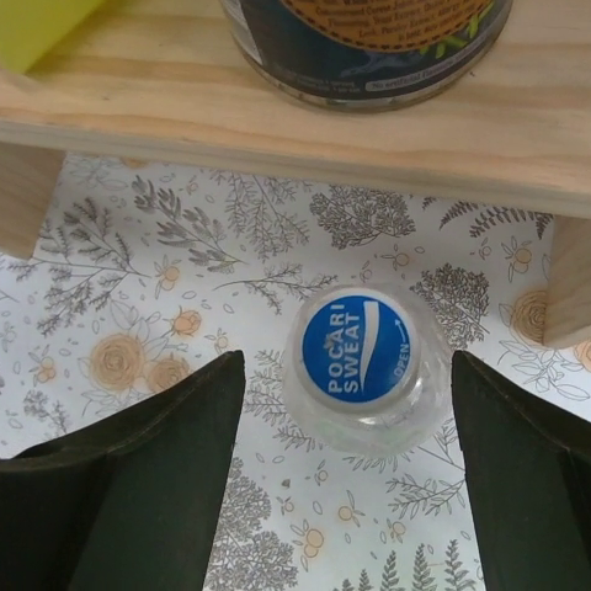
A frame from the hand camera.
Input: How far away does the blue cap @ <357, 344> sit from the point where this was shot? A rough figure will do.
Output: 4 inches
